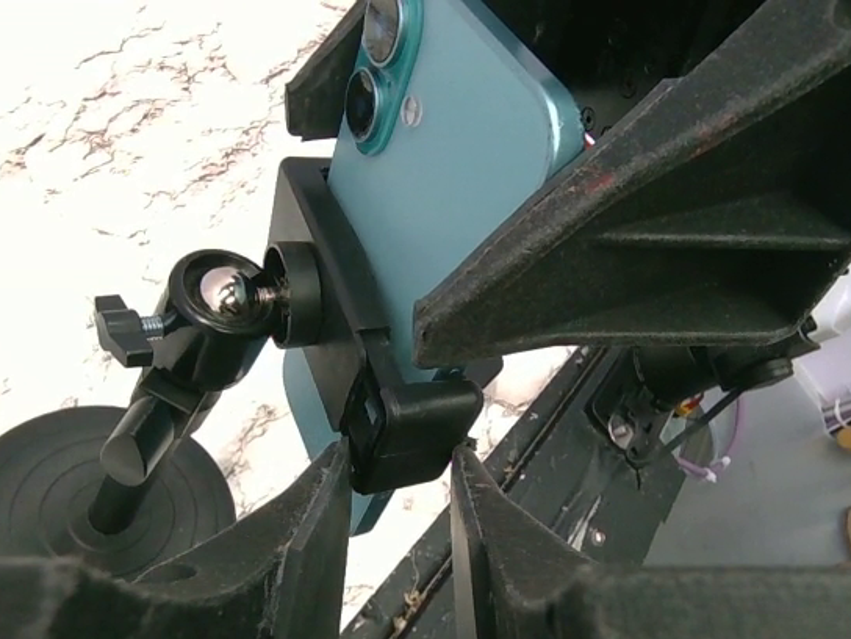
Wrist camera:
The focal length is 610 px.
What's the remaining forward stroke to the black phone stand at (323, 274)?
roughly 3.0 centimeters
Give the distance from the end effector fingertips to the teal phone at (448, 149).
roughly 7.2 centimeters
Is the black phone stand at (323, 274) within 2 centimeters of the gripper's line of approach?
no
